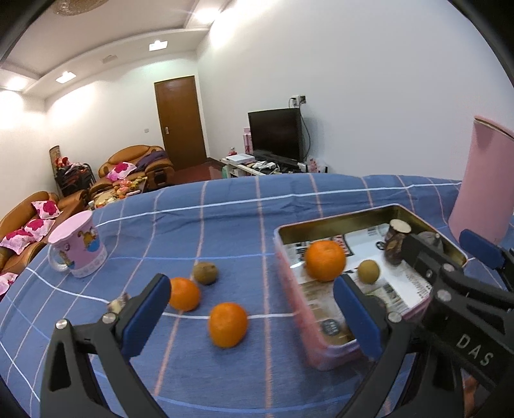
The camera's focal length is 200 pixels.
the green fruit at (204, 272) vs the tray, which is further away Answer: Given the green fruit at (204, 272) and the tray, the farther one from the lens is the tray.
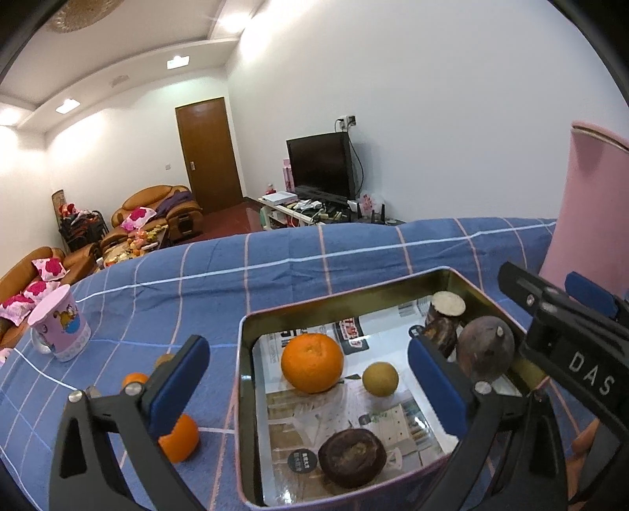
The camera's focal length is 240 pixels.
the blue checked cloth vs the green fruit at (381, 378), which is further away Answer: Given the blue checked cloth and the green fruit at (381, 378), the farther one from the lens is the blue checked cloth.
